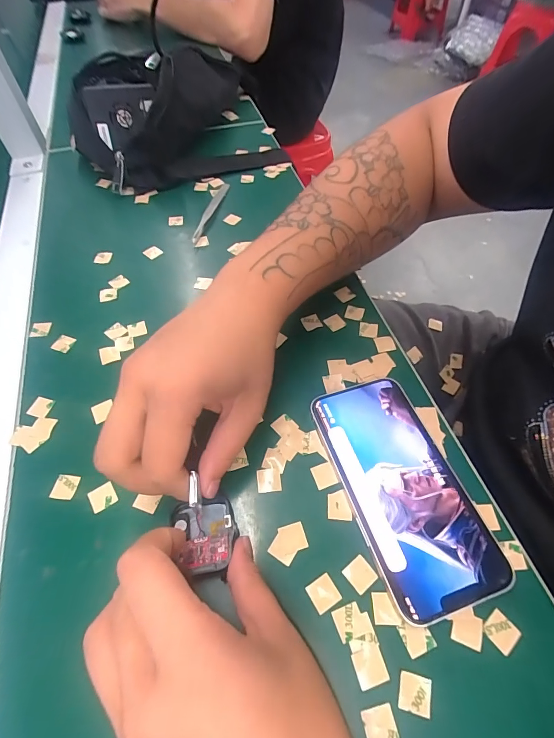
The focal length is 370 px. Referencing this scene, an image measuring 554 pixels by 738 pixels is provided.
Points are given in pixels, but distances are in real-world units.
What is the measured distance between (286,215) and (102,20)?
1.10 m

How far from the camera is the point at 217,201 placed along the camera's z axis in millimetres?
414

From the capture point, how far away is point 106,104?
405 millimetres

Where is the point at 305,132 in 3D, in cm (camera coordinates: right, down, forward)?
(8.6, -72.6, 112.4)

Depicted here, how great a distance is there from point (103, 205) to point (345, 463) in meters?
0.39

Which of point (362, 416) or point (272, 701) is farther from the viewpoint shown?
point (362, 416)

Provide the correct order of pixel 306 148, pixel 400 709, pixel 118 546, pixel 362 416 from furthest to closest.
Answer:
1. pixel 306 148
2. pixel 362 416
3. pixel 118 546
4. pixel 400 709

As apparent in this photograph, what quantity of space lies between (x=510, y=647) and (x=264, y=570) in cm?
13.5

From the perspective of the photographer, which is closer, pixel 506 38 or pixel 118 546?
pixel 118 546

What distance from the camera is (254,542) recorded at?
0.720 feet

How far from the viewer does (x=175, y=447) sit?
0.18 meters

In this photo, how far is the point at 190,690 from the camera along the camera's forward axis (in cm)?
12.8

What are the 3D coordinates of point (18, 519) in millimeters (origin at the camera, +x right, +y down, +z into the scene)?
(-160, 93, 227)

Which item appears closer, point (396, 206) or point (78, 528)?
point (78, 528)

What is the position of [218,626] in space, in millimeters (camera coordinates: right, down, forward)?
(-23, 101, 144)

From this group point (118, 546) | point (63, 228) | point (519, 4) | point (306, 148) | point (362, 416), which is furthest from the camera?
point (519, 4)

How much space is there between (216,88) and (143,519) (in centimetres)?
57.7

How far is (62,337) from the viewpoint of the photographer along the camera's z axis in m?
0.31

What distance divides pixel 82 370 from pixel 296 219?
0.667 ft

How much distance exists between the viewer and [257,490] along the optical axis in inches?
9.37

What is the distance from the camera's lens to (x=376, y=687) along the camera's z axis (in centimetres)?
18.4

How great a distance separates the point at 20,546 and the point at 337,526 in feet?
0.63

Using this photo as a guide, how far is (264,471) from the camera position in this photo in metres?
0.24
